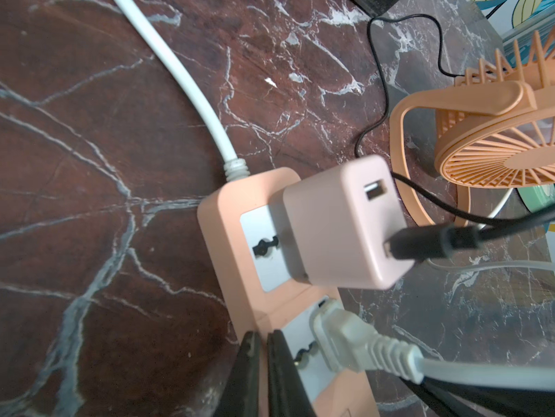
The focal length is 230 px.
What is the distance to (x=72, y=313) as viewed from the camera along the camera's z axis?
0.283 feet

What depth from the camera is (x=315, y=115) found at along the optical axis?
0.184m

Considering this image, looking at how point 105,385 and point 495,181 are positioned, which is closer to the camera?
point 105,385

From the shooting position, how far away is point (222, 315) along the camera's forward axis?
119 mm

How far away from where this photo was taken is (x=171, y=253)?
0.110 m

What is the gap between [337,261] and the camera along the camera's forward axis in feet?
0.273

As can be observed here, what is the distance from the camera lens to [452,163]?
0.225m

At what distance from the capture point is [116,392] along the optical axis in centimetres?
9.0

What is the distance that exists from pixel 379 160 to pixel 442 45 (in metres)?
0.405

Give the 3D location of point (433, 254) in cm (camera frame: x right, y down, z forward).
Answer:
(4.3, 1.2, 6.8)

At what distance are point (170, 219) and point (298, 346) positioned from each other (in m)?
0.082

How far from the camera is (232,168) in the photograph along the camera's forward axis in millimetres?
120

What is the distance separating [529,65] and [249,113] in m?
0.196

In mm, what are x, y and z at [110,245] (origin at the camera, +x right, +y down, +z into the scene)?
(-73, 15, 96)

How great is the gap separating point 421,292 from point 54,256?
26.4 centimetres

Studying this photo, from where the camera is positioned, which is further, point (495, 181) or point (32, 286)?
point (495, 181)

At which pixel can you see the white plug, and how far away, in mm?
(340, 335), 102 mm

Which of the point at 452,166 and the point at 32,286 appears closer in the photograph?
the point at 32,286

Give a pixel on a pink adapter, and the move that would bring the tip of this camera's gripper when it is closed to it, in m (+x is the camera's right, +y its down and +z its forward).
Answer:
(344, 223), offset (0.028, -0.046, -0.018)

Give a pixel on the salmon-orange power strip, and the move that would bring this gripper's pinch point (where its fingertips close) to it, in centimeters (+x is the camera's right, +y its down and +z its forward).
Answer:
(218, 216), offset (-1.9, -4.7, 0.3)
